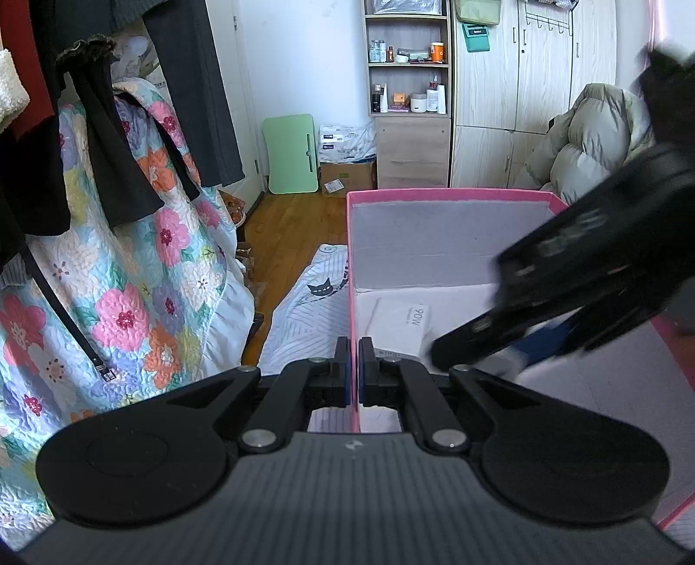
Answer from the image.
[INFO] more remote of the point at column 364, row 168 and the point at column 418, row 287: point at column 364, row 168
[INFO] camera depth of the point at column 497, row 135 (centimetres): 165.4
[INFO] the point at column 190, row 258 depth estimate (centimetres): 88.7
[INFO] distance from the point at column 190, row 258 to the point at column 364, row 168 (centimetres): 140.1
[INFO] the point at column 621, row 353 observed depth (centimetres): 17.2
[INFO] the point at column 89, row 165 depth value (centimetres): 52.8
